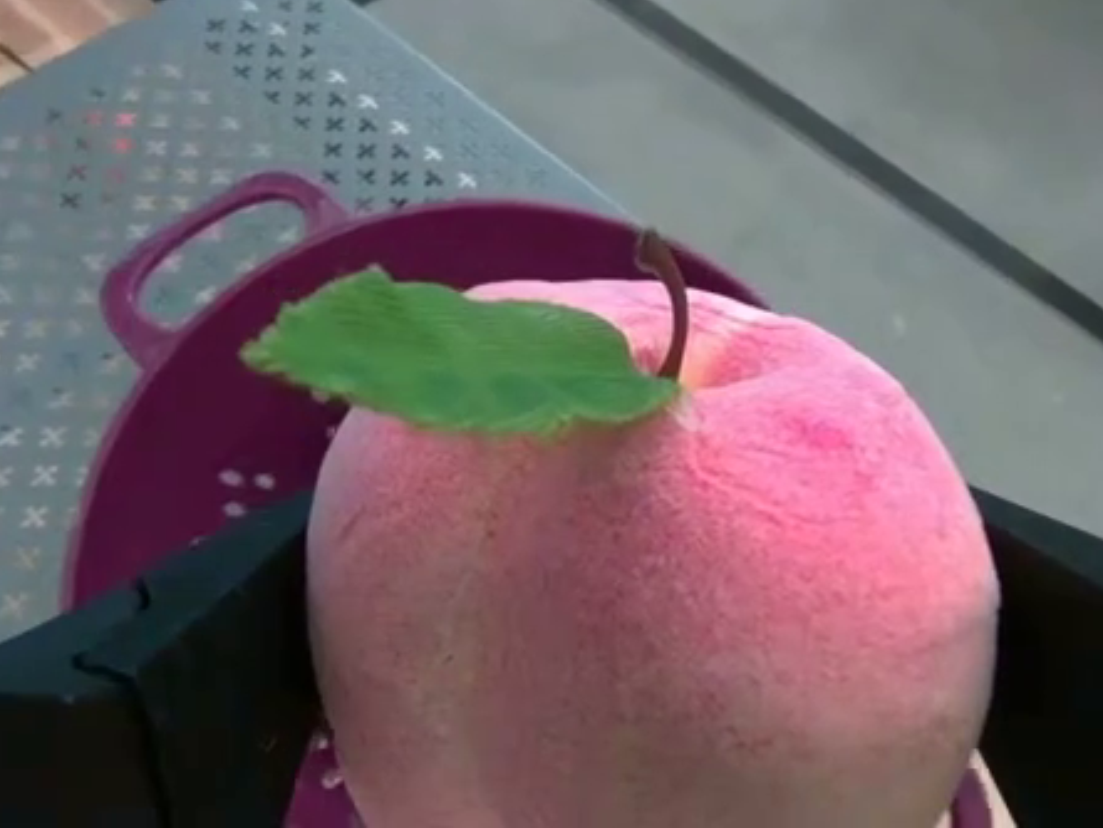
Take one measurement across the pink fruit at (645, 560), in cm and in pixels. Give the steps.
True span ≈ 6.6 cm
Edge pixels: (311, 560), (990, 560)
Apparent span = 990 − 311 = 679 px
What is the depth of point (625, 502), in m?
0.070
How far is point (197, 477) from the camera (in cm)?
16.4
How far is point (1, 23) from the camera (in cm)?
45.6
